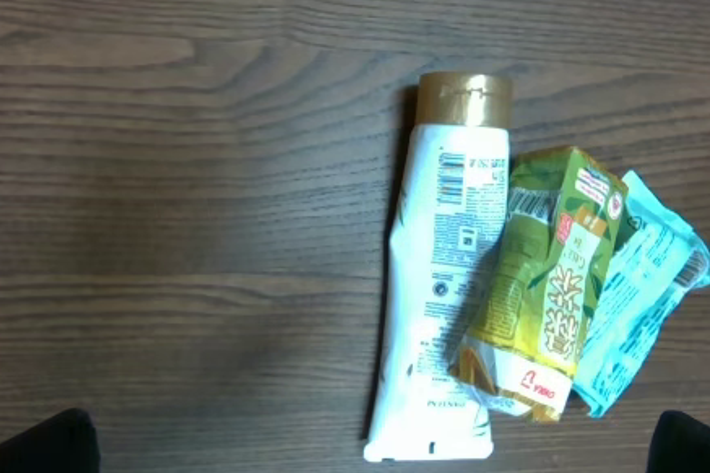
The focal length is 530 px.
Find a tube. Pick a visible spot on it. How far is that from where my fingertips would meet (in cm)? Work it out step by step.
Where the fingertips would meet: pixel (358, 441), depth ≈ 9.5 cm
Tube: pixel (429, 425), depth ≈ 28.6 cm
Forward = object depth - fingertip depth = 28.6 - 9.5 = 19.1 cm
Right of the fingertips ≈ 3.6 cm
Down from the fingertips ≈ 5.9 cm
Straight-line distance = sqrt(forward^2 + right^2 + down^2) = sqrt(19.1^2 + 3.6^2 + 5.9^2) = 20.3 cm
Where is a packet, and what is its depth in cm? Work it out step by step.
Pixel: (566, 202)
Edges: (502, 409), (581, 150)
Apparent size = sqrt((581 - 502)^2 + (409 - 150)^2) = 271 px
True size ≈ 13.2 cm
Depth = focal length * true size / apparent size = 530 * 13.2 / 271 = 25.8 cm
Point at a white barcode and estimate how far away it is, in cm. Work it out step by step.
Pixel: (450, 161)
Edges: (449, 204), (451, 154)
Apparent size = sqrt((451 - 449)^2 + (204 - 154)^2) = 50 px
True size ≈ 2.5 cm
Depth = focal length * true size / apparent size = 530 * 2.5 / 50 = 26.5 cm
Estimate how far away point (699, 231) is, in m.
0.328
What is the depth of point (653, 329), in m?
0.296
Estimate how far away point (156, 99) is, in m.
0.270
